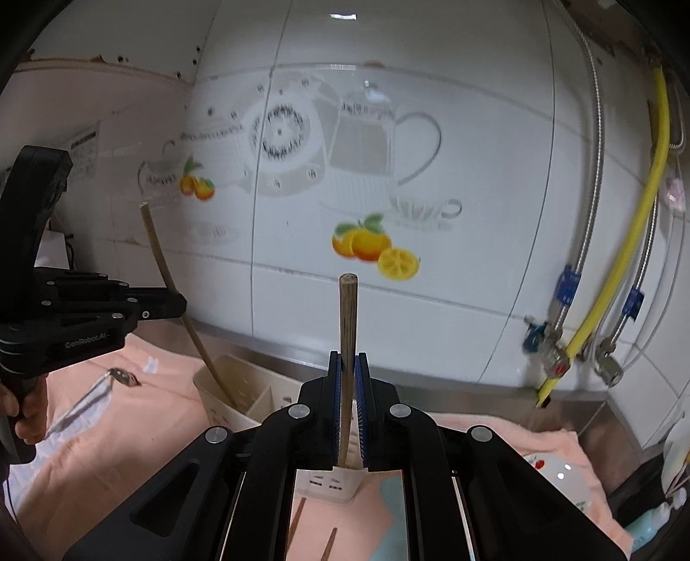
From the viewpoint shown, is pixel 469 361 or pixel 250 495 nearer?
pixel 250 495

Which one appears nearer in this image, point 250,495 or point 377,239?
point 250,495

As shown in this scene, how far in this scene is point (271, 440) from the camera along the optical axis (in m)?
0.062

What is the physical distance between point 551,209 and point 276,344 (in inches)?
15.54

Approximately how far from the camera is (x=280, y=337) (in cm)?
35.5

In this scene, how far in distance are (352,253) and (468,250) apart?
0.425 ft

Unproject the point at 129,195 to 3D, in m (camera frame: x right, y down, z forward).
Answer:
(-0.358, -0.163, 0.311)

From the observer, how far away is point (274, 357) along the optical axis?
1.109 feet

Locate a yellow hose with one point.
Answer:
(638, 225)

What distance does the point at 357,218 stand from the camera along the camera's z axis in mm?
275

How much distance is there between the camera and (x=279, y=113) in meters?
0.240

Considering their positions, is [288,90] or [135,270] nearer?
[288,90]

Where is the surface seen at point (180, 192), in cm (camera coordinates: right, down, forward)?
(-22.6, -13.9, 29.6)

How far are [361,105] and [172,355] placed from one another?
1.494ft

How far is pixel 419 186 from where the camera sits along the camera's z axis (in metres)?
0.249

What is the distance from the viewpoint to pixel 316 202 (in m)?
0.275

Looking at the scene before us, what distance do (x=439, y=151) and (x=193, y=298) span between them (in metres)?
0.385

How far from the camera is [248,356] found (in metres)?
0.343
